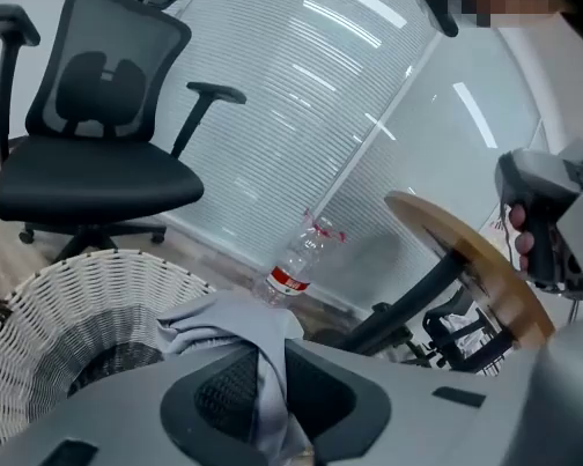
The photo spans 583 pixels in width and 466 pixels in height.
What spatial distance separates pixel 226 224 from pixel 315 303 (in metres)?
0.84

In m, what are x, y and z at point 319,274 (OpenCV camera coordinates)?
(0.192, 0.274, 1.139)

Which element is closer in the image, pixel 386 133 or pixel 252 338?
pixel 252 338

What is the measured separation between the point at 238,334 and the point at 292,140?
0.85 m

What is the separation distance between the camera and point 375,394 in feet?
0.14

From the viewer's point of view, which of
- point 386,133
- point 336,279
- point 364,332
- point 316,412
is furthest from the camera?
point 336,279

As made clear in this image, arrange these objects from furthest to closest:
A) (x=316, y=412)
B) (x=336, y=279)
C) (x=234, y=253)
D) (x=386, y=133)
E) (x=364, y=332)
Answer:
(x=336, y=279)
(x=234, y=253)
(x=386, y=133)
(x=364, y=332)
(x=316, y=412)

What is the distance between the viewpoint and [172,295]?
258 mm

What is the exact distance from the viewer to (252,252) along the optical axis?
1.04m

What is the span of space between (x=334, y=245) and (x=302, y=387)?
74.3 cm

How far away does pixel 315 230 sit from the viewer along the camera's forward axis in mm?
771

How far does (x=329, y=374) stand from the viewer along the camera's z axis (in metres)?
0.06

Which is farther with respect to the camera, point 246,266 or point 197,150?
point 246,266

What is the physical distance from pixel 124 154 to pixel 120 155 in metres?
0.02

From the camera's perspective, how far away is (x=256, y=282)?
0.94 meters

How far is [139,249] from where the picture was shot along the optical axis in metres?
0.64

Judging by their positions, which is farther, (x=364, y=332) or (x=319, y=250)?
(x=319, y=250)

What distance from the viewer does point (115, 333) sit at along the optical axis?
212 mm

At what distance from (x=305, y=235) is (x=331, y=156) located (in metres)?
0.40

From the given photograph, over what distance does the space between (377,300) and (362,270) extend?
367 mm

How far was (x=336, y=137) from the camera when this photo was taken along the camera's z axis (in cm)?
77.8

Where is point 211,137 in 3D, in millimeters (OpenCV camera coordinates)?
(-380, -484, 759)

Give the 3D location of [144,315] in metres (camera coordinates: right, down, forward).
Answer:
(-0.299, 0.163, 0.256)
